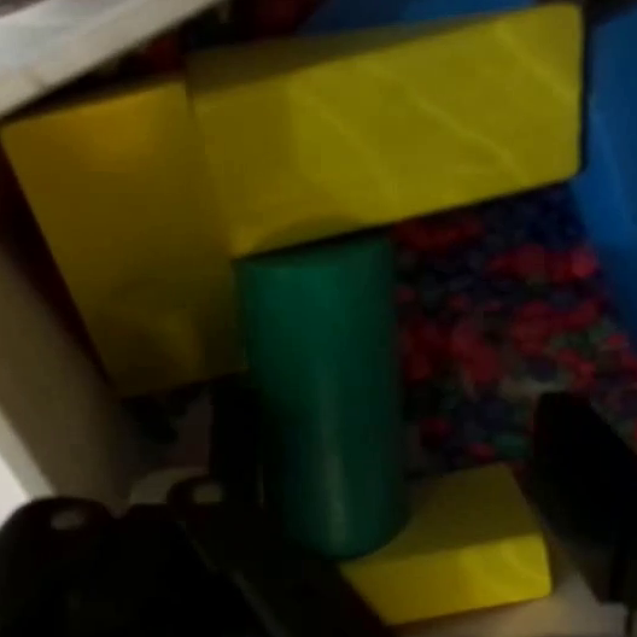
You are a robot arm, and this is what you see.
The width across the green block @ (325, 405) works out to 2.6 cm.
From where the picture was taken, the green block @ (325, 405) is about 15.9 cm away.
